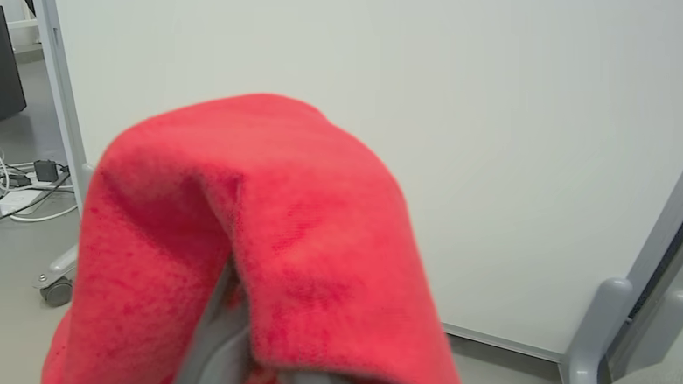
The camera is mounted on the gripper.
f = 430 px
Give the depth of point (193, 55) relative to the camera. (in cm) about 66.4 centimetres
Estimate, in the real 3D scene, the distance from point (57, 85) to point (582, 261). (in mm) about 927 millimetres
